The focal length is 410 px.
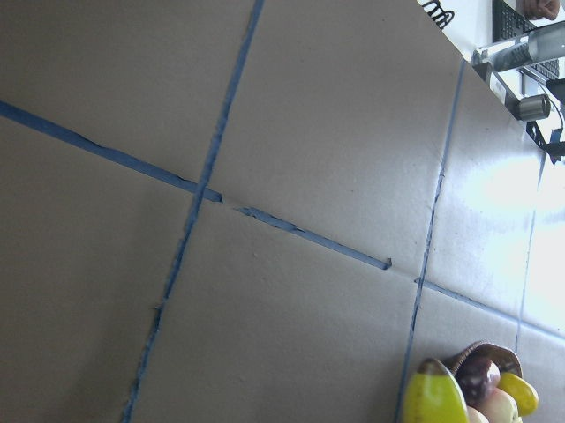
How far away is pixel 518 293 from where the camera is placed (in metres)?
0.862

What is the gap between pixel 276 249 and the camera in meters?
0.439

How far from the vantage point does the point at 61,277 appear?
1.003 feet

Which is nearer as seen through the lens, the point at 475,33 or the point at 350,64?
the point at 350,64

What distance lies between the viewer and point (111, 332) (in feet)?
1.078

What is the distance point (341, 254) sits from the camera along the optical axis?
0.505 meters

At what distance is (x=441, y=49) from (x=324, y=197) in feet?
1.208

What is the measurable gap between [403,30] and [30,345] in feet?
1.925

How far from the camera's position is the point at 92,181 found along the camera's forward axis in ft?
1.051

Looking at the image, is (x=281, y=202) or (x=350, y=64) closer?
(x=281, y=202)

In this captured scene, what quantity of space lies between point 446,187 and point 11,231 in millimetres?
598

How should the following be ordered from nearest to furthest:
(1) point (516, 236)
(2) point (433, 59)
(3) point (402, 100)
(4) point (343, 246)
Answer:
(4) point (343, 246)
(3) point (402, 100)
(2) point (433, 59)
(1) point (516, 236)

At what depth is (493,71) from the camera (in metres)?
0.869

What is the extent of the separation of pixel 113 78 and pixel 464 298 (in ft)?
2.098

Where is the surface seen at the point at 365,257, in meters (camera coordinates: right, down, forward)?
(0.108, 0.057, 0.535)

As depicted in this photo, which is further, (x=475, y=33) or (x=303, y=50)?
(x=475, y=33)

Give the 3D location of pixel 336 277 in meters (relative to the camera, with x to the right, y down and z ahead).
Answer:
(0.066, 0.077, 0.500)

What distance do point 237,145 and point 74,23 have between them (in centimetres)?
16.7

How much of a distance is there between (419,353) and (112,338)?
1.510 ft

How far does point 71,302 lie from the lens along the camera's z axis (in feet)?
1.017

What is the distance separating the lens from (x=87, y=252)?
1.043 ft

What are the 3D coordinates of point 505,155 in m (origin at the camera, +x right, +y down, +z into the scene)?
(0.444, -0.117, 0.819)

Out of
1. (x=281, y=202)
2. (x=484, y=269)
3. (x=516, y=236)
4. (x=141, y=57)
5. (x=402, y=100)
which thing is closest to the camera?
(x=141, y=57)
